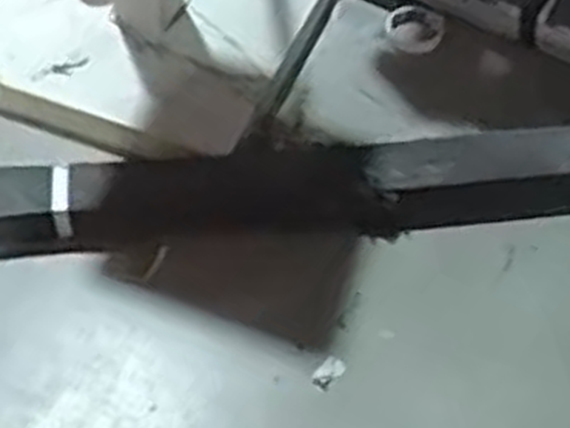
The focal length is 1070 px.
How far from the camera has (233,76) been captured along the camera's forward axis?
1.461 meters

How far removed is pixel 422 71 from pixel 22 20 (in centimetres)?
58.4

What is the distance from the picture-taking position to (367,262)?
133.6 cm

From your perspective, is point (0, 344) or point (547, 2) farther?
point (547, 2)

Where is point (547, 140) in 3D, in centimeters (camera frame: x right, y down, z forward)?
(33.1, -9.3, 137.9)

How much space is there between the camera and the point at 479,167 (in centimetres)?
137.1

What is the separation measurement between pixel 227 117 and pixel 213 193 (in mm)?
110

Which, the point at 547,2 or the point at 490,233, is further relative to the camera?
the point at 547,2

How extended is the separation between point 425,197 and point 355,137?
14.6cm

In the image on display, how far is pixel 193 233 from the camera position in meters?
1.370

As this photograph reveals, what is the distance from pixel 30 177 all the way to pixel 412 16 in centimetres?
59.8

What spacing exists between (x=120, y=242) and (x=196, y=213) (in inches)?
4.09

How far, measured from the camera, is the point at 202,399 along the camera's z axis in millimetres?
1234

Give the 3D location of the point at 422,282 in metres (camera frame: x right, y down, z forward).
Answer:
(0.166, 0.082, 1.316)

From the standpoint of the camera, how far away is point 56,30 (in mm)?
1509

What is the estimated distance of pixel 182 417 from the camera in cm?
122.2

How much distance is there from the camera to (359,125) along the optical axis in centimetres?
146.8

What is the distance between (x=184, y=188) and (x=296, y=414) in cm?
34.2

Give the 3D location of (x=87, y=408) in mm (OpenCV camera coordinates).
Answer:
(-228, 225, 1239)

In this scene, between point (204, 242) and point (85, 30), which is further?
point (85, 30)

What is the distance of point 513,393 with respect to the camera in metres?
1.246
